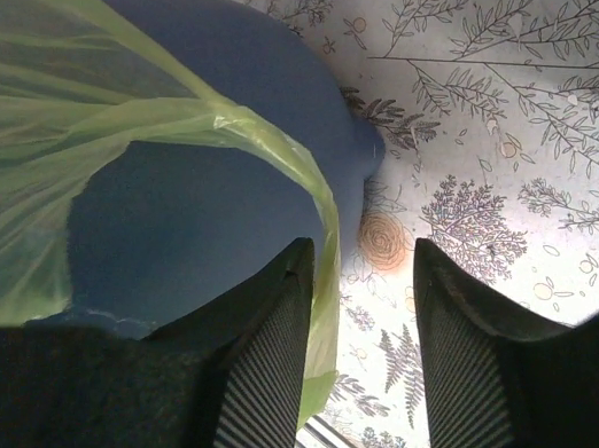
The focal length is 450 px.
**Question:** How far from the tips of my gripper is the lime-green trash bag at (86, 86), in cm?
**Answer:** 9.0 cm.

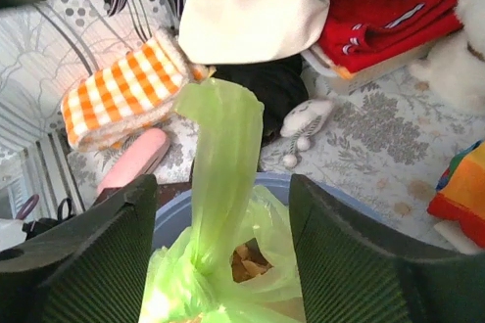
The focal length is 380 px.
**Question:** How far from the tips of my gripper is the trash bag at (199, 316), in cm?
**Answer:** 6.3 cm.

